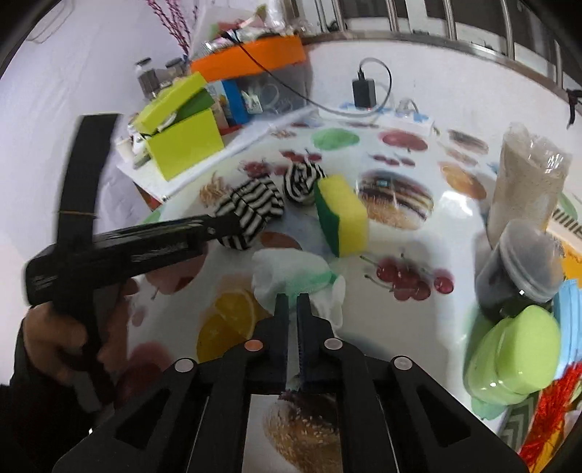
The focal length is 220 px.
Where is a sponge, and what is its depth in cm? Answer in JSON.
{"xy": [342, 215], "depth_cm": 15.8}
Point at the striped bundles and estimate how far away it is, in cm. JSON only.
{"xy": [251, 211], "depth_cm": 21.1}
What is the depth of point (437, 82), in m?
0.31
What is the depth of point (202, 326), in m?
0.17
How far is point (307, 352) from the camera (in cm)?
7.8
